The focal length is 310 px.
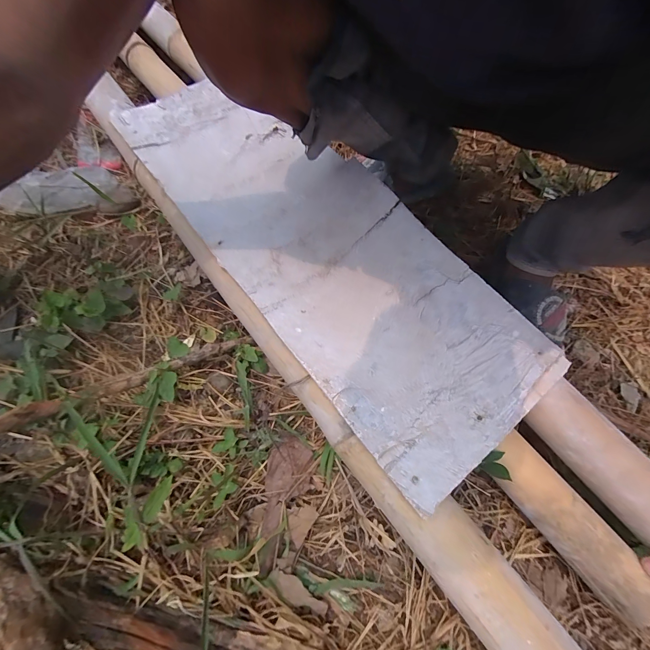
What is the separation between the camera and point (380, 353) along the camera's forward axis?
1.159 feet

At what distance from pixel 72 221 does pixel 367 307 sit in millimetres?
509

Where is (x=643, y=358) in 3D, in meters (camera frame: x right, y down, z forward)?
(0.513, 0.054, 0.492)

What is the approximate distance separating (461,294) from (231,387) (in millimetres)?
323

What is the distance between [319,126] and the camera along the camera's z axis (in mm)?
313

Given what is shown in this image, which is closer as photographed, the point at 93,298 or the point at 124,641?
the point at 124,641

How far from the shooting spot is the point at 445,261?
15.23 inches

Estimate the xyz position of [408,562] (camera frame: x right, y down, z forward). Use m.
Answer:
(0.092, 0.261, 0.335)

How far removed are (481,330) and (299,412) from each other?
0.814ft

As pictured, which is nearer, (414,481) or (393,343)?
(414,481)

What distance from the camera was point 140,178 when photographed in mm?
466

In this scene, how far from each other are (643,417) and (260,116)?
73.8 centimetres

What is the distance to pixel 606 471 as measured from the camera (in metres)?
0.31

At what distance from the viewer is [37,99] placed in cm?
26.5

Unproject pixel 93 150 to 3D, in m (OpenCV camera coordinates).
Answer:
(-0.433, -0.326, 0.571)

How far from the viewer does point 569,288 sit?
0.54 meters

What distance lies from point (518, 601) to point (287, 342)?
32.9cm

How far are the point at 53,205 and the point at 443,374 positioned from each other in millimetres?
639

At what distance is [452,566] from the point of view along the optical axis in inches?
11.19

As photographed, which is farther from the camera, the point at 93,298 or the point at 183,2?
the point at 93,298

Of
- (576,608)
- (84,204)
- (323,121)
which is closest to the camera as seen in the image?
(323,121)

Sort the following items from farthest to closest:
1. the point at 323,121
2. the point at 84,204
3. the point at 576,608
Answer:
the point at 84,204, the point at 576,608, the point at 323,121

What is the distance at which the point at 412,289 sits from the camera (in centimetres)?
38.2
